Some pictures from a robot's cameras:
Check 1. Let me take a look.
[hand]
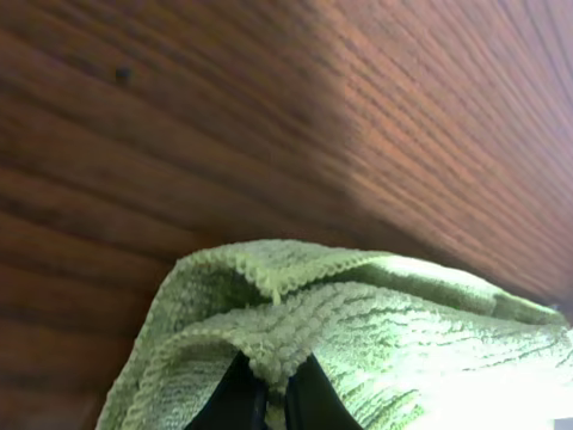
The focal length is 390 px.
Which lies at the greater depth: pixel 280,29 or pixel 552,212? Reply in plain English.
Looking at pixel 280,29 and pixel 552,212, the one further back is pixel 552,212.
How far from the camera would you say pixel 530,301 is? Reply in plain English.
Measured from the camera, pixel 530,301 is 23.9 centimeters away.
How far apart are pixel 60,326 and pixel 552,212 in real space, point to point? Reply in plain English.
Going straight from pixel 60,326 to pixel 552,212 covers 26.2 centimeters.
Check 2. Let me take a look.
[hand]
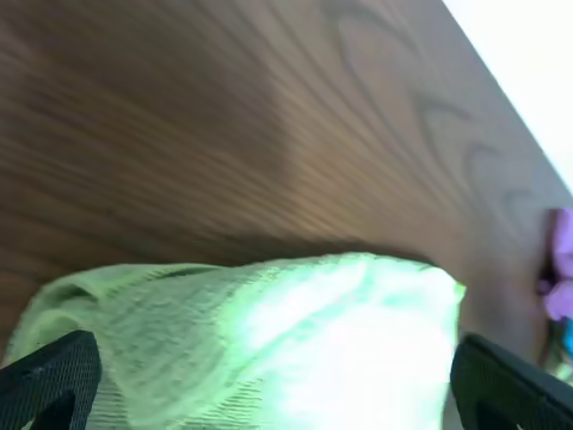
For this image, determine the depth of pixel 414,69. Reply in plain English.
From the lens, pixel 414,69 is about 29.6 centimeters away.
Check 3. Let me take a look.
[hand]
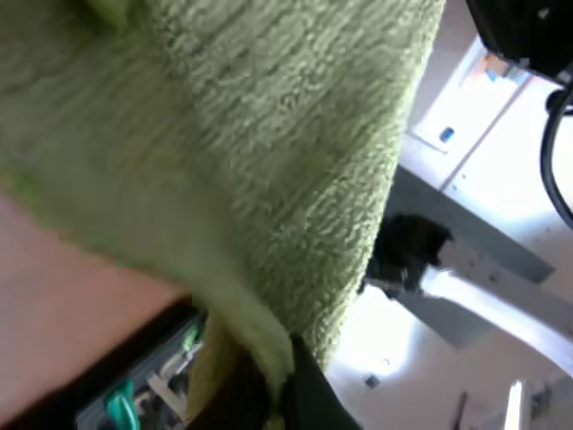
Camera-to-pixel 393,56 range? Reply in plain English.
The range from the camera to pixel 393,56 is 12.2 centimeters.
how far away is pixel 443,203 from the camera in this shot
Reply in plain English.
Looking through the camera, pixel 443,203 is about 345.4 centimeters away.
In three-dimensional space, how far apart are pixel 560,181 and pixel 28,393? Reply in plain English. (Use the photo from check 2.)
The real-world distance between pixel 560,181 and pixel 28,393 is approximately 68.9 centimeters.
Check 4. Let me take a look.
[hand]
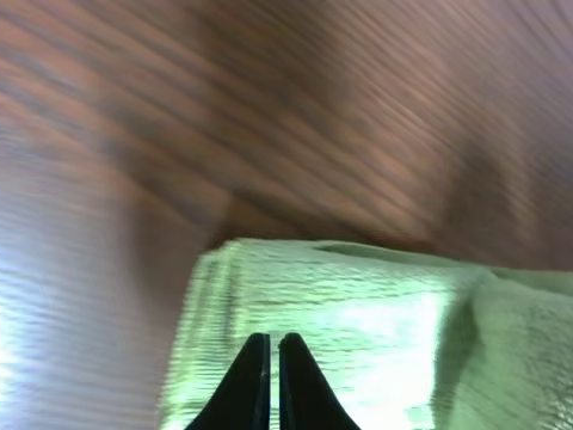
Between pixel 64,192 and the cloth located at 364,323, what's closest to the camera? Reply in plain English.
When pixel 64,192 and the cloth located at 364,323 are compared by distance to the camera, the closer is pixel 64,192.
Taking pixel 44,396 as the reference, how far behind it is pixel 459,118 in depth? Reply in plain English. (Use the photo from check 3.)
Relative to the camera, pixel 459,118 is deeper than pixel 44,396 by 312.6 centimeters.
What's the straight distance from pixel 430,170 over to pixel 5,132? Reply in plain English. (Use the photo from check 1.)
Taking depth into account, pixel 430,170 and pixel 5,132 are 13.4 centimeters apart.
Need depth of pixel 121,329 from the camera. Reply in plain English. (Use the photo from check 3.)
The depth at pixel 121,329 is 27.4 centimeters.
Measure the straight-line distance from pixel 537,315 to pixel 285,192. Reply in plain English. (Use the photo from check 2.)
In the real scene, pixel 537,315 and pixel 285,192 are separated by 47.3 centimeters, point to point.
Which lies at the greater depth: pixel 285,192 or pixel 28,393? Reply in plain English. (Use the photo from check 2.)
Between pixel 285,192 and pixel 28,393, the one lying at greater depth is pixel 285,192.
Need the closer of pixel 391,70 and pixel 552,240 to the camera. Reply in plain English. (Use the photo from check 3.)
Between pixel 391,70 and pixel 552,240, the lens is nearest to pixel 391,70.
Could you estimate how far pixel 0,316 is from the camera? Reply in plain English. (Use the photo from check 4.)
The camera is separated from pixel 0,316 by 13.7 centimeters.
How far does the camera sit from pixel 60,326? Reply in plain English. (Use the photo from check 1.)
The photo places pixel 60,326 at a depth of 7.8 centimeters.
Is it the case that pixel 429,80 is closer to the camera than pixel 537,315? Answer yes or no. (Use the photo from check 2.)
Yes.
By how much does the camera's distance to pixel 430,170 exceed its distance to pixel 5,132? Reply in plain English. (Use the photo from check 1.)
The distance from the camera to pixel 430,170 exceeds that to pixel 5,132 by 8.4 centimeters.
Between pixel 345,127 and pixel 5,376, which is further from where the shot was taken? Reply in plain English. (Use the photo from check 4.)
Comparing pixel 5,376 with pixel 345,127, the object at greater depth is pixel 345,127.
